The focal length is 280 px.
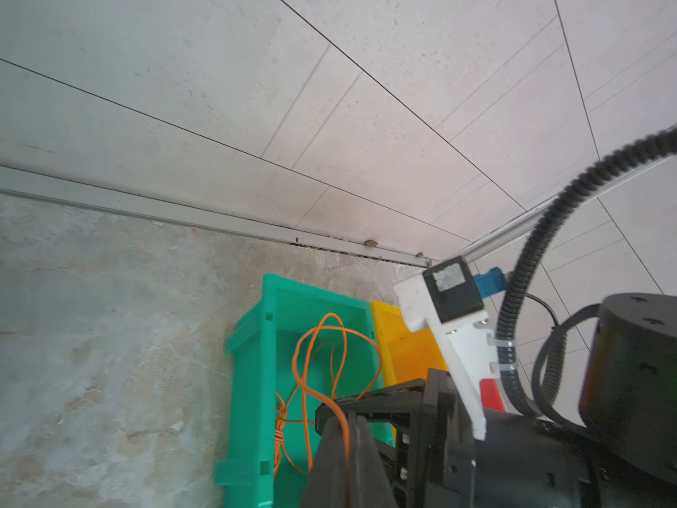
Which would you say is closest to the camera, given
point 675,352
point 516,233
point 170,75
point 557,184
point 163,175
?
point 675,352

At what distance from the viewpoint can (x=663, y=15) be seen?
26.1 cm

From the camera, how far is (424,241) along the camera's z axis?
1.835ft

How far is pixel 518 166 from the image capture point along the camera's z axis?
0.417m

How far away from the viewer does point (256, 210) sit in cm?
35.9

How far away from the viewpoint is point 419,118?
0.986ft

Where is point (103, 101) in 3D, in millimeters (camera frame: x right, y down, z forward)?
(-173, -105, 222)

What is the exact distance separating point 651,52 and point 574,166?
17.8cm

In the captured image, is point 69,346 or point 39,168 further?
point 39,168

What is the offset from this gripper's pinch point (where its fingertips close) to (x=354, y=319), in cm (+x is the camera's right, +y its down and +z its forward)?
(1.3, 1.0, 20.0)

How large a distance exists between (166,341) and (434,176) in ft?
1.172

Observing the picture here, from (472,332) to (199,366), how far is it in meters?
0.213

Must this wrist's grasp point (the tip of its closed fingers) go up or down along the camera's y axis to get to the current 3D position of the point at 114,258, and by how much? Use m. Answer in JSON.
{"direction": "up", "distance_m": 0.051}

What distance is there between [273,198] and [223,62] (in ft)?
0.502

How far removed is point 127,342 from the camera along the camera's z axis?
0.706 ft

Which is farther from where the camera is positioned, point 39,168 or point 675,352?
point 39,168

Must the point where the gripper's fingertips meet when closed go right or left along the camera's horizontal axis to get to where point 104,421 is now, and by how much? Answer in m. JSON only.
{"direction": "left", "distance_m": 0.157}

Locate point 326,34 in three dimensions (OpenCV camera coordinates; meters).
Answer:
(-0.008, -0.149, 0.213)

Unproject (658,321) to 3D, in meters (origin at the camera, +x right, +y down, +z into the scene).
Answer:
(0.143, 0.028, 0.119)

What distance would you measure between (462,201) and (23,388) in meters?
0.515

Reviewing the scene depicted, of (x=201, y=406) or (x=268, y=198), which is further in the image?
(x=268, y=198)

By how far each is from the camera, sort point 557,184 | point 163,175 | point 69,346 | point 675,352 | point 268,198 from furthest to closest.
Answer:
point 557,184 > point 268,198 > point 163,175 > point 69,346 > point 675,352

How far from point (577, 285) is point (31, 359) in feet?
2.405

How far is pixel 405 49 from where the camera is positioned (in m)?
0.235

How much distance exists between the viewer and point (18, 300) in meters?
0.190

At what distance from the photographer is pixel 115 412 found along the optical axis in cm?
19.2

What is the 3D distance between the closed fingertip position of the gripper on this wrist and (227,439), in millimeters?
181
